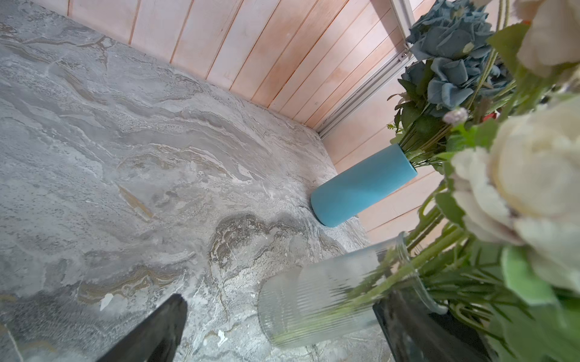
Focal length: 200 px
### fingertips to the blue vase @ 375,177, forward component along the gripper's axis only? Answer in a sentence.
The fingertips would draw even with the blue vase @ 375,177 after a forward move of 29.9 centimeters.

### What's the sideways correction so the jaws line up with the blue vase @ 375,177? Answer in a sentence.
With respect to the gripper tips, the lateral displacement of the blue vase @ 375,177 is 18.4 centimeters right.

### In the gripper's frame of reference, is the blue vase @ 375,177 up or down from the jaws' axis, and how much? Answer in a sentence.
The TCP, moving up or down in the end effector's frame to center on the blue vase @ 375,177, needs to go 7.6 centimeters down.

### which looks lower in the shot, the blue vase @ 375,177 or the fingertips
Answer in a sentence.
In the shot, the fingertips appear lower than the blue vase @ 375,177.

